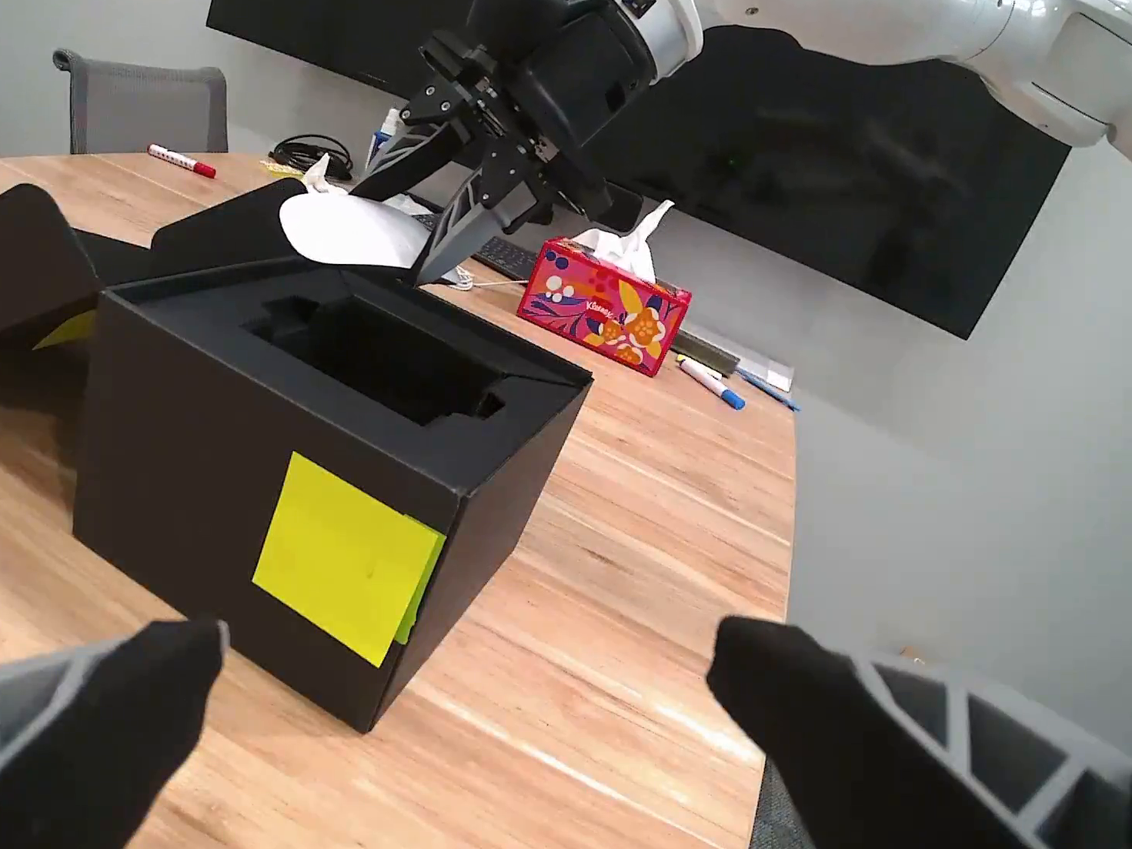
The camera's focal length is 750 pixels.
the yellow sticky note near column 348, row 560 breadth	8.3 centimeters.
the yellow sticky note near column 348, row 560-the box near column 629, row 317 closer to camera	The yellow sticky note.
